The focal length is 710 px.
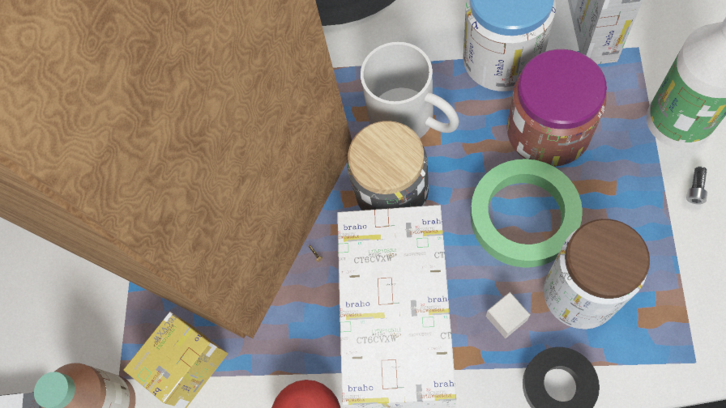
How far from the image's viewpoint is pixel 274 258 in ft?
2.241

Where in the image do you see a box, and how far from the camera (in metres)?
[175, 362], 0.653 metres

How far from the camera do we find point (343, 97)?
0.808 m

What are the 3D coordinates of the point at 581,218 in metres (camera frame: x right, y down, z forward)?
(0.216, 0.014, 0.703)

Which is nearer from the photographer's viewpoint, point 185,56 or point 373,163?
point 185,56

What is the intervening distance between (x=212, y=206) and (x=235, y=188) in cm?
3.0

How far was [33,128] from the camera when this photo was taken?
1.050 ft

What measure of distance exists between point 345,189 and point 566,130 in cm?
23.8

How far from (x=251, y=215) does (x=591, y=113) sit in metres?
0.328

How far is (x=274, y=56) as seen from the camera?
514mm

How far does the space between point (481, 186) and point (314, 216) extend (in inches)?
6.94

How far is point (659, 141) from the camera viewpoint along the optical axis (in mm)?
750

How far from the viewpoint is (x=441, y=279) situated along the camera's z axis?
2.141 feet

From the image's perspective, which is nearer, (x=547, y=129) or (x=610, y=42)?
(x=547, y=129)

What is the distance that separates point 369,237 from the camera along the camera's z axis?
0.674m

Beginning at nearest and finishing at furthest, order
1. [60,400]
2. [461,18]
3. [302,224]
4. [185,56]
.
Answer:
[185,56]
[60,400]
[302,224]
[461,18]

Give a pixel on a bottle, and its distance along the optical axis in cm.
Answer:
(83,388), 62.2 cm

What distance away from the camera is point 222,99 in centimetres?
46.8

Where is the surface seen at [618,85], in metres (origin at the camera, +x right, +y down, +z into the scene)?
(0.280, -0.130, 0.778)

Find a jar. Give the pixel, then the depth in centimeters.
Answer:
[556,107], 66.8 centimeters
